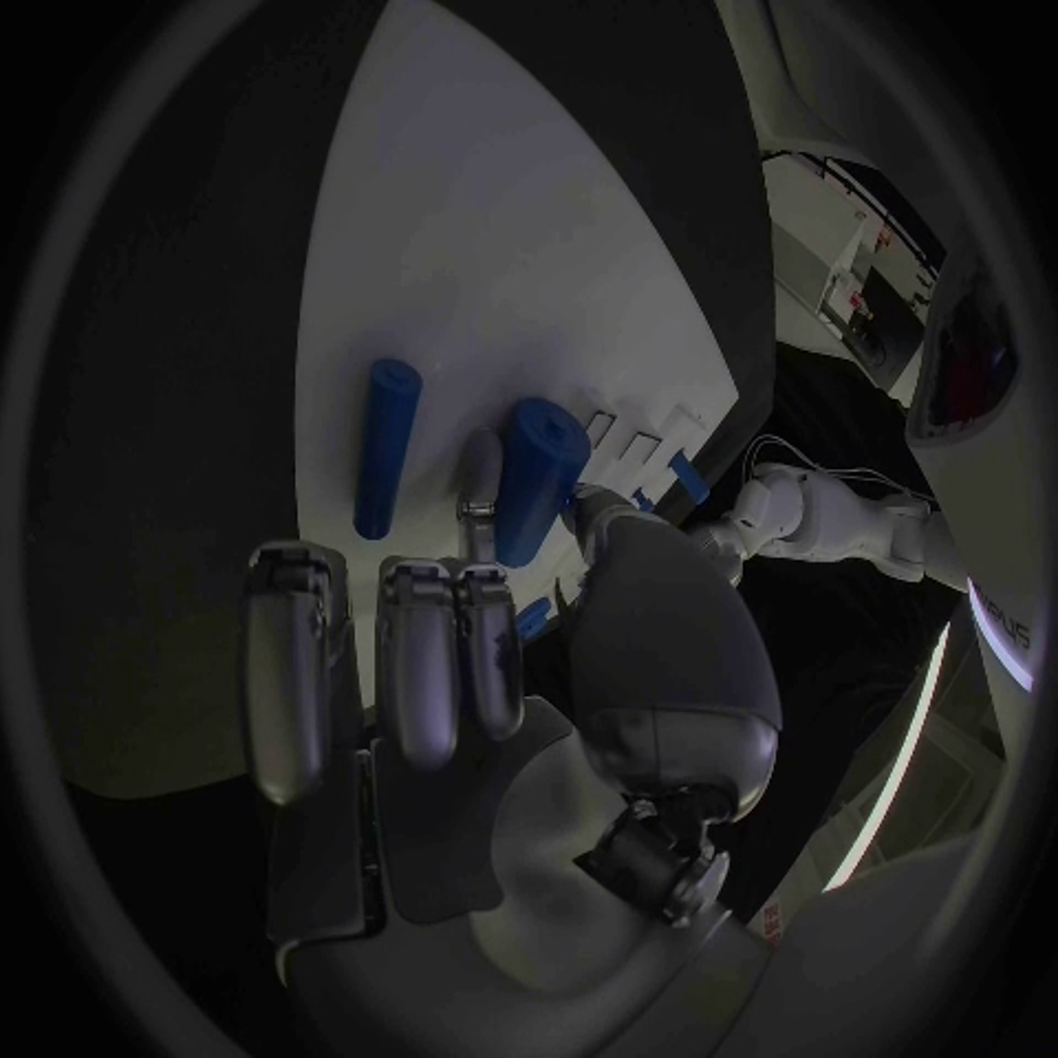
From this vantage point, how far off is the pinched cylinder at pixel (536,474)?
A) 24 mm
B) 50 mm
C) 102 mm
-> C) 102 mm
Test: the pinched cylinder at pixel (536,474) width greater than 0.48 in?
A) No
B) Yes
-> B) Yes
